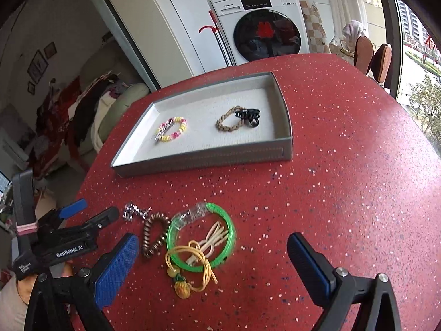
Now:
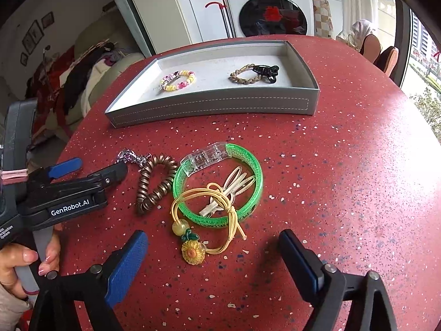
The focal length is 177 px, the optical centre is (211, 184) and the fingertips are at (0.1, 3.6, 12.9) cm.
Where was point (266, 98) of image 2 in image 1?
[243, 153]
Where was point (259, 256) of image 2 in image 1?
[231, 293]
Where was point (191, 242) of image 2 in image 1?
[180, 283]
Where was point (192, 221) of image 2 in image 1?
[181, 268]
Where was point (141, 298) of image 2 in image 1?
[147, 320]
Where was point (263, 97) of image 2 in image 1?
[241, 152]
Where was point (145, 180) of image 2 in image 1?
[147, 232]
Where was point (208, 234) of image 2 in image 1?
[193, 277]
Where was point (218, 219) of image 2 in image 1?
[198, 267]
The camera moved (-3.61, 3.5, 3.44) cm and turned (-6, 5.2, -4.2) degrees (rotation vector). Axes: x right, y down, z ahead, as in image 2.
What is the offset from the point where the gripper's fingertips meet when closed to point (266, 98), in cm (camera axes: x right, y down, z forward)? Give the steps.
Same point in image 1: (243, 153)
Lens distortion: too large to triangulate
Depth ≈ 16.3 cm
Right of the camera ≈ 5.7 cm
Down from the camera ≈ -9.0 cm
Offset = (right, down, depth) - fingertips = (5.7, -9.0, 16.3) - (0.1, 3.6, 12.9) = (5.6, -12.6, 3.4) cm
Between the fingers? no
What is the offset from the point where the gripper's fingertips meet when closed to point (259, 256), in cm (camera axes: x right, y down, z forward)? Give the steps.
Same point in image 1: (231, 293)
Lens distortion: significant, but it mostly cancels in the depth
With the camera's turn undone = (231, 293) rotated by (6, -5.2, 4.2) degrees = (207, 269)
Shift in x = 207 - 259 = -52 px
Pixels from centre = 207 - 211 = -4 px
Depth = (focal length * move right - pixels from centre * move ahead) / shift = (177 * (-3.61) - (-4) * 3.44) / (-52) = (-638.97 - (-13.76)) / (-52) = -625.21 / (-52) = 12.0 cm
Right of the camera ≈ 3.5 cm
Down from the camera ≈ 5.3 cm
Offset = (right, down, depth) - fingertips = (3.5, 5.3, 12.0) - (0.1, 3.6, 12.9) = (3.4, 1.7, -0.9) cm
Between the fingers? maybe
